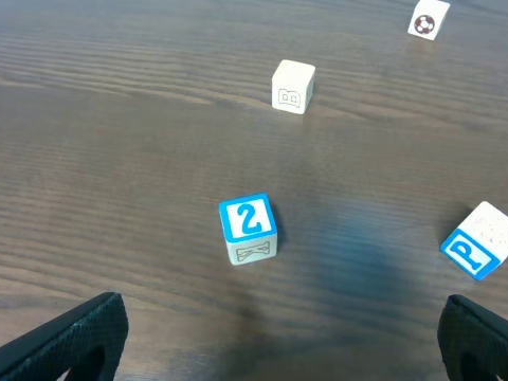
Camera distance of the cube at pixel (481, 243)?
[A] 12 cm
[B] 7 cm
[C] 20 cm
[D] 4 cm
C
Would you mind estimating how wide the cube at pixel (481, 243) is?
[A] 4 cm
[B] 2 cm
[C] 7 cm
A
